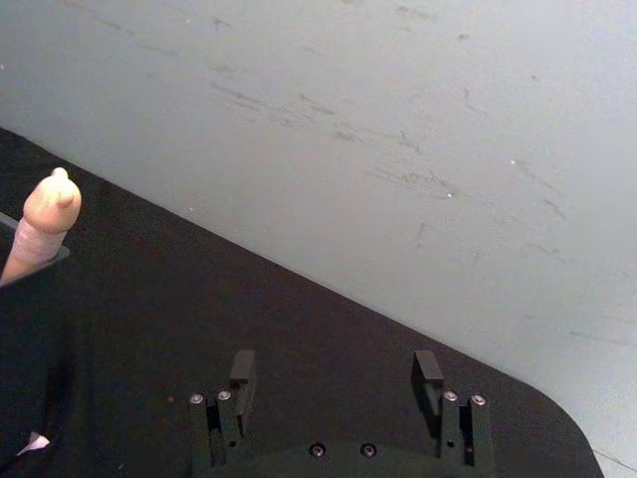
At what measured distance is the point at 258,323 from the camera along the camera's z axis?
36.2 centimetres

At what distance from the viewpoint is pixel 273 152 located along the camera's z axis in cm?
41.8

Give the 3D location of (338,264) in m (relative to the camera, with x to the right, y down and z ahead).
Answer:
(0.025, 0.028, 0.442)

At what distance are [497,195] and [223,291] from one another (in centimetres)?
27.6

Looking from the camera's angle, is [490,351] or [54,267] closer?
[54,267]

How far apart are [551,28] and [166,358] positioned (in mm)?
402

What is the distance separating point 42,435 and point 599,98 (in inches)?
18.54

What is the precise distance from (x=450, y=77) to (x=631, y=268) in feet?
0.793

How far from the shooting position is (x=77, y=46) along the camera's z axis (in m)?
0.439

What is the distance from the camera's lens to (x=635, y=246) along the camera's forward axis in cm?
34.9

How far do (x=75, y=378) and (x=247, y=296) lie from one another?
15.8cm

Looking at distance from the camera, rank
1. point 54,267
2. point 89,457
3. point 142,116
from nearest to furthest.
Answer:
point 54,267
point 89,457
point 142,116

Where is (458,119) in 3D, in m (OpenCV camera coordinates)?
(0.129, -0.108, 0.355)

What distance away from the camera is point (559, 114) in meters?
0.330

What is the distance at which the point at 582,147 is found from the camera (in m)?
0.334

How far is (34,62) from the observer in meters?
0.463

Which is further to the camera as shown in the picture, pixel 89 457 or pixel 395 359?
pixel 395 359

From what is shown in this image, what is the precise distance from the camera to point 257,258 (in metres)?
0.442

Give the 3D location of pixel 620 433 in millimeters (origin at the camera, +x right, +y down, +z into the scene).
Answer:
(328, 209, 419)

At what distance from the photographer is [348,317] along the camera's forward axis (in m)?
0.409

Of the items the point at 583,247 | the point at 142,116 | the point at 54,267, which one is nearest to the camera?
the point at 54,267

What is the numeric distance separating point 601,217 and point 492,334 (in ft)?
0.512

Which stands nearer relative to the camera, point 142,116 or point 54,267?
point 54,267
